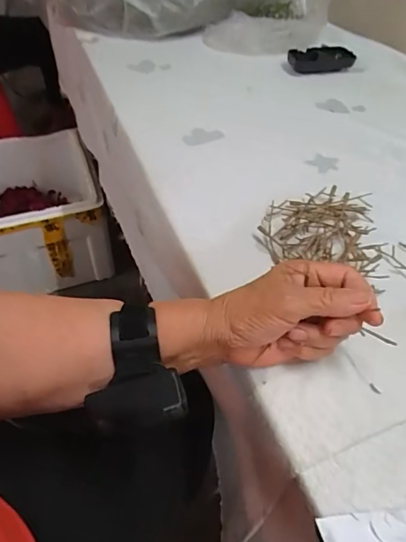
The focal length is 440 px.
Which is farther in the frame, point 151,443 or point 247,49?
point 247,49

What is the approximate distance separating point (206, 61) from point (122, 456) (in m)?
0.631

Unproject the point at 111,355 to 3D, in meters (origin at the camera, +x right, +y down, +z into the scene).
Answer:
(-0.069, 0.062, 0.334)

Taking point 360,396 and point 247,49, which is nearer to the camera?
point 360,396

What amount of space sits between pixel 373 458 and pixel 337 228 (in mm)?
220

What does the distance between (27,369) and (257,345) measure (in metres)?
0.166

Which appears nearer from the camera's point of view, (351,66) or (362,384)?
(362,384)

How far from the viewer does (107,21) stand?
736 millimetres

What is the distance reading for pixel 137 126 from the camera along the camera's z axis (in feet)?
1.898

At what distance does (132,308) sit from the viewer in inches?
13.71

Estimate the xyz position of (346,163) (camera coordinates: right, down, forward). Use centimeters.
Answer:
(18.2, -13.7, 55.1)

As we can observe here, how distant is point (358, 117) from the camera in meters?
0.623

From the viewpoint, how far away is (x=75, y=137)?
1.288 metres

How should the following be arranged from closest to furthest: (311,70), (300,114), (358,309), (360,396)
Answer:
(358,309)
(360,396)
(300,114)
(311,70)

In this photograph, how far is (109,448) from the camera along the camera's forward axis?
2.069 feet

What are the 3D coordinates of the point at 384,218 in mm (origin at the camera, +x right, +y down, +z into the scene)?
(198, -58, 481)

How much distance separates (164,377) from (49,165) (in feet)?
3.809

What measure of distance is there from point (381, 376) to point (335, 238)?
0.478ft

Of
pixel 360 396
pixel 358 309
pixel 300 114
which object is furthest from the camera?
pixel 300 114

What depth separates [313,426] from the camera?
33.4 centimetres

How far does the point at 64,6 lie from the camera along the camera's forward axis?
2.481 feet

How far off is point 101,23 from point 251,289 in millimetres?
645

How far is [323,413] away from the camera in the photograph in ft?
1.117
